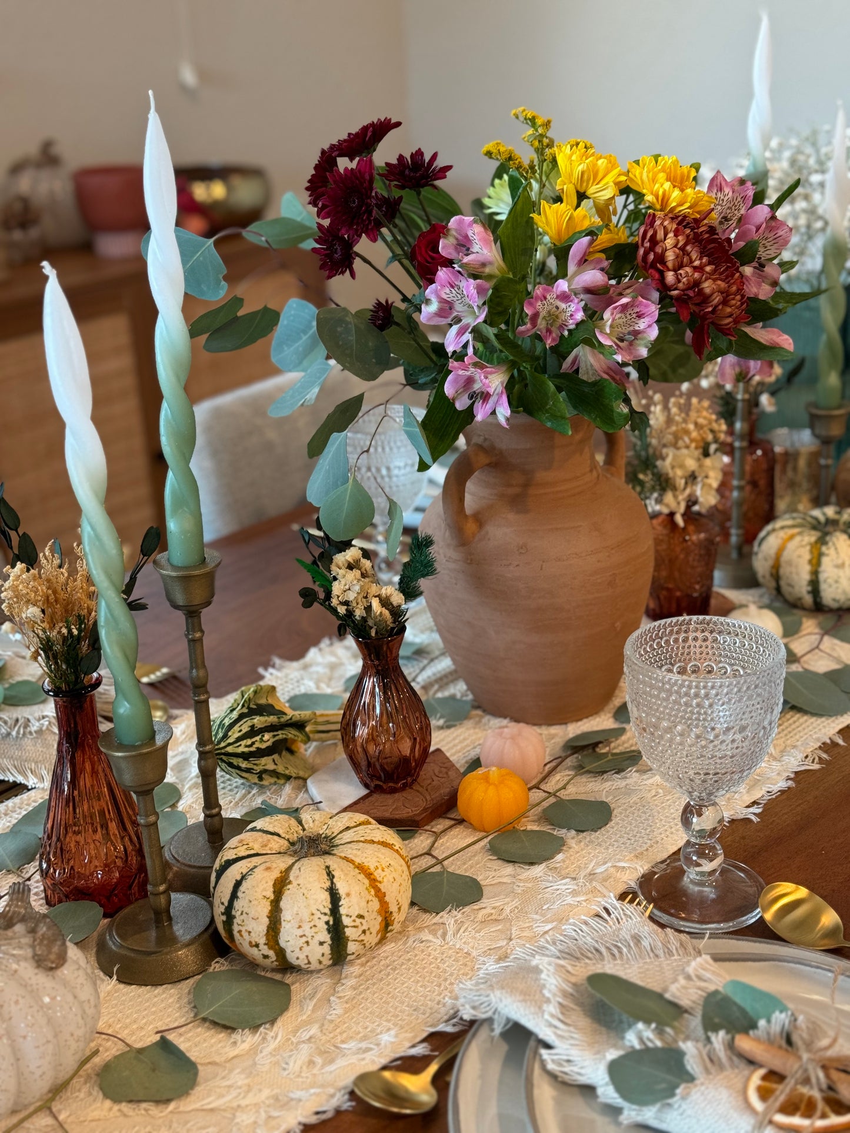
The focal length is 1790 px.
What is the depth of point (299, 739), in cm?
106.3
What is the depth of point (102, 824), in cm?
91.4
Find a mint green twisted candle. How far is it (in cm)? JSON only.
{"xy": [93, 511], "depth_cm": 81.3}
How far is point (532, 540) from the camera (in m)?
1.057
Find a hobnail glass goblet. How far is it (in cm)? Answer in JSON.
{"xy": [703, 752], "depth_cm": 89.8}
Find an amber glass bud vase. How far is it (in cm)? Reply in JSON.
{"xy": [89, 816], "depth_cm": 91.2}
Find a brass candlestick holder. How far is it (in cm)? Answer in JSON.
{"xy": [215, 827], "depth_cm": 93.5}
